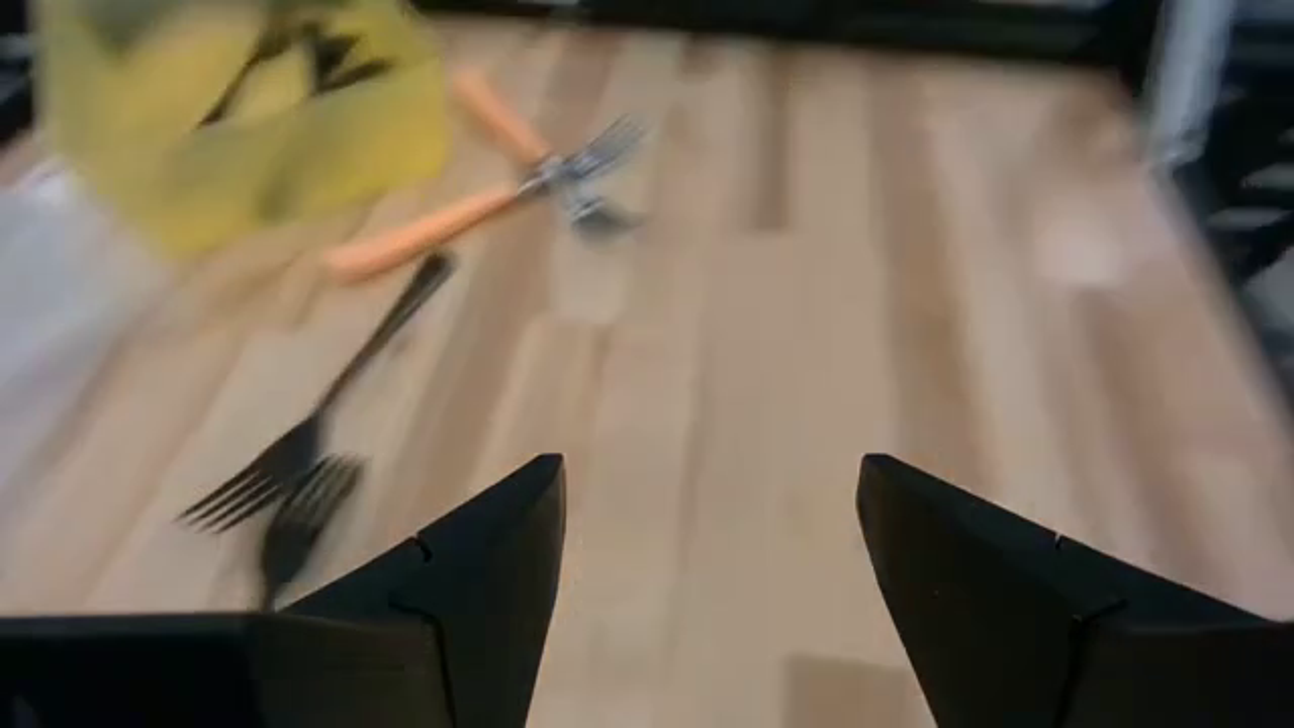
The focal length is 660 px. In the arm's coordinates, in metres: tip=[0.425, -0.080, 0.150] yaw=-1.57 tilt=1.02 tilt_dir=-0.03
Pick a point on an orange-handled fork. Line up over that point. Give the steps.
Orange-handled fork: at (371, 255)
Going straight down, the gripper lands at: (666, 693)
Gap right in the image ≈ -0.154 m
Gap up in the image ≈ 0.209 m
Image right, in the arm's axes = (cos(yaw), sin(yaw)) = (cos(-1.57), sin(-1.57)) = (0.001, -1.000)
Image up, in the arm's axes = (-sin(yaw), cos(yaw)) = (1.000, 0.001)
Move = gap right × image right + gap up × image up = -0.154 × (0.001, -1.000) + 0.209 × (1.000, 0.001) = (0.209, 0.154) m
Target = tip + move = (0.425, -0.080) + (0.209, 0.154) = (0.634, 0.074) m
Distance to move = √(0.209² + 0.154²) = 0.260 m
Lined up already (within 0.02 m)? 0.260 ≥ 0.02, so no
